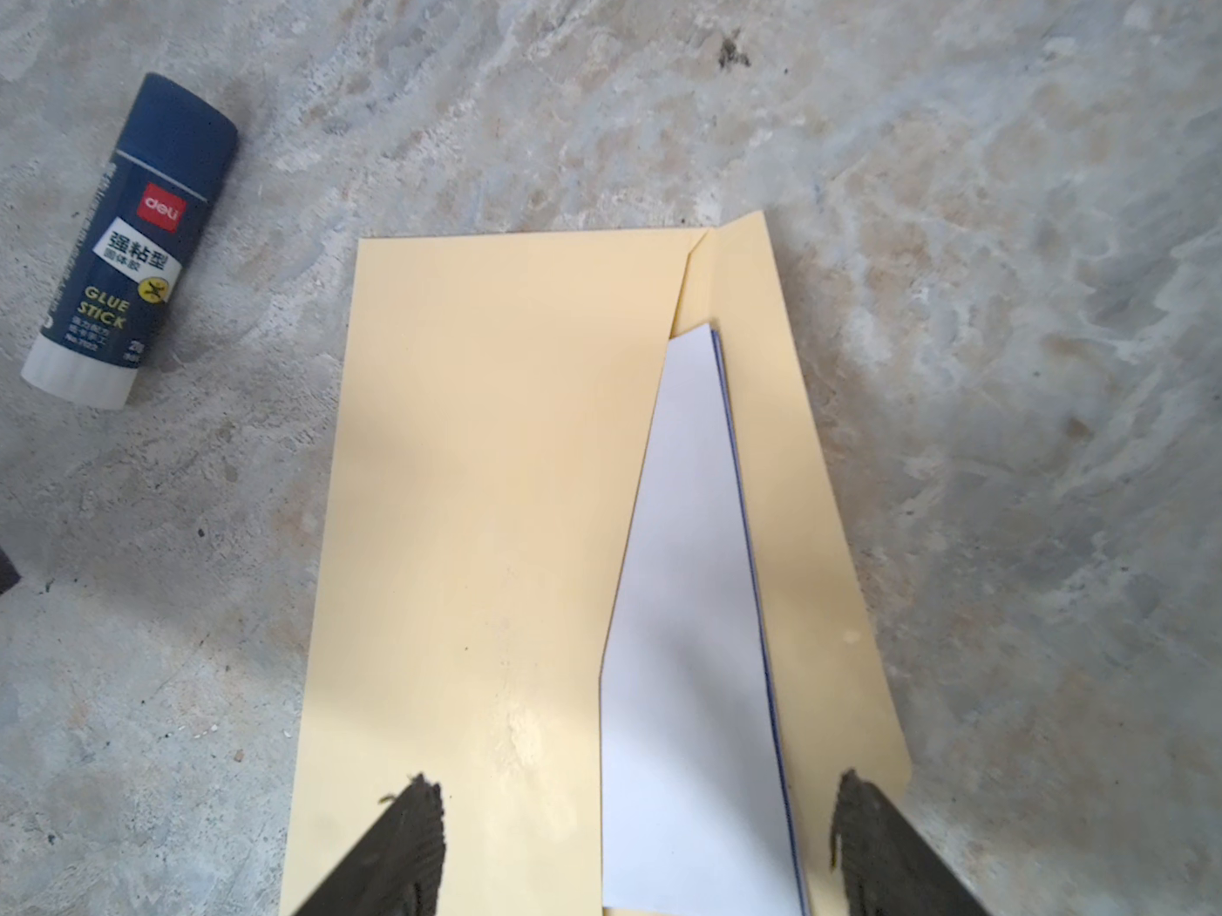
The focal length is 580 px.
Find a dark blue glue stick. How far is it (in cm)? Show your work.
Pixel: (164, 178)
Opposite edges: (70, 399), (198, 96)
Span in the image = sqrt((198 - 70)**2 + (399 - 96)**2) = 329 px
Actual span ~ 9.6 cm
Distance from the camera = focal length * actual span / span in the image = 580 * 9.6 / 329 = 16.9 cm
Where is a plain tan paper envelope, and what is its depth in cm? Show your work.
Pixel: (506, 335)
Opposite edges: (318, 589), (858, 589)
Span in the image = 858 - 318 = 540 px
Actual span ~ 15.2 cm
Distance from the camera = focal length * actual span / span in the image = 580 * 15.2 / 540 = 16.3 cm
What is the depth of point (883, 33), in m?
0.147
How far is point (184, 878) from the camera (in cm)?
18.1
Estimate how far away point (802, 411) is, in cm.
14.3
